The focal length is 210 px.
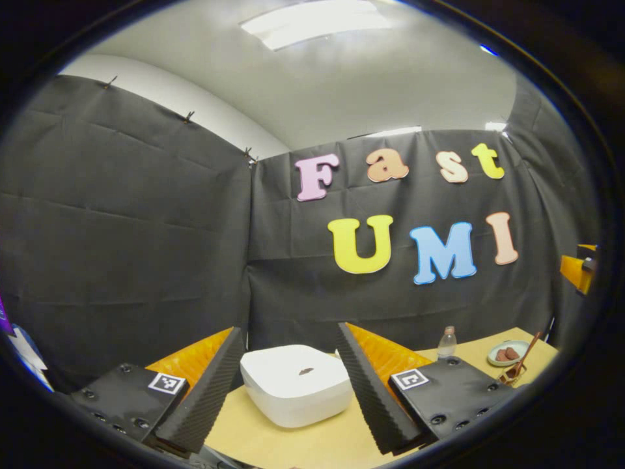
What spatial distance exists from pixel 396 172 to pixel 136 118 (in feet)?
4.977

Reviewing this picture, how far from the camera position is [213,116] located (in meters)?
1.849

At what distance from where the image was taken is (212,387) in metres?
0.064

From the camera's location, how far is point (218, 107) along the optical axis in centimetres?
191.9

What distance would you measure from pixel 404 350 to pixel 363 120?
10.971ft

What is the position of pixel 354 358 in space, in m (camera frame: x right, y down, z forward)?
(0.027, 0.080, 0.099)

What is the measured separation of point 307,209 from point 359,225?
34.0 cm

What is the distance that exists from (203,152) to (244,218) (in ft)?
1.987

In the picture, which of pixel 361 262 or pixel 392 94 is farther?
pixel 392 94

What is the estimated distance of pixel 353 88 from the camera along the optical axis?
1976 millimetres

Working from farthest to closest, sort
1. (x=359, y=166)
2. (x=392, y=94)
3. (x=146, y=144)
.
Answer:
(x=392, y=94), (x=359, y=166), (x=146, y=144)

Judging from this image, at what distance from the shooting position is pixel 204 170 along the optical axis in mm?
1124

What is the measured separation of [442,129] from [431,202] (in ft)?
2.297

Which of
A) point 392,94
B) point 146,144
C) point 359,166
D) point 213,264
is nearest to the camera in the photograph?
point 146,144

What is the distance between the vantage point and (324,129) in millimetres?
2921

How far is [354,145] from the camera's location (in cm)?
130.0

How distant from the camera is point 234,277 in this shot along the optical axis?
1222 mm

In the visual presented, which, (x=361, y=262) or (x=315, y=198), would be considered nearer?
(x=361, y=262)

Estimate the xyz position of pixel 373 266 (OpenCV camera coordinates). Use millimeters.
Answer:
(319, 186, 1037)

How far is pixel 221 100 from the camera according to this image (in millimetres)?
1955

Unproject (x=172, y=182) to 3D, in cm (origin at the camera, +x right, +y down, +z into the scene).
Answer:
(-72.8, -32.1, 89.1)

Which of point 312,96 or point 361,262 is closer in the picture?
point 361,262

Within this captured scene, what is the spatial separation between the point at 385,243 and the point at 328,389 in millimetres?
851
